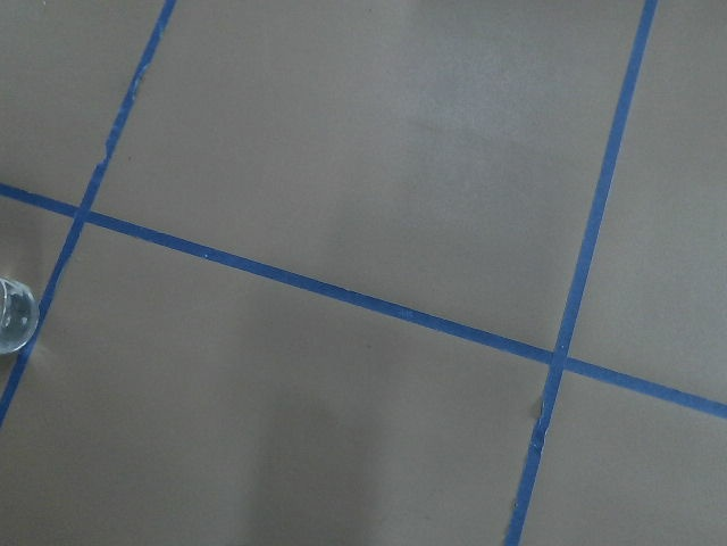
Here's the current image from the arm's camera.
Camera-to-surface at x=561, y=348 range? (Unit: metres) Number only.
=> 0.401
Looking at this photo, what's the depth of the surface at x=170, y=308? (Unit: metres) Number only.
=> 0.420
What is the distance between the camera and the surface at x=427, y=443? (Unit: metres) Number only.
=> 0.394
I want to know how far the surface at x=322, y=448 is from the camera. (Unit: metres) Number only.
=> 0.397
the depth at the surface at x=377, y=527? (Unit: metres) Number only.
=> 0.386
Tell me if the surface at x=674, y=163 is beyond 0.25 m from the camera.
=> Yes
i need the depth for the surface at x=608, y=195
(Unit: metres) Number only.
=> 0.420
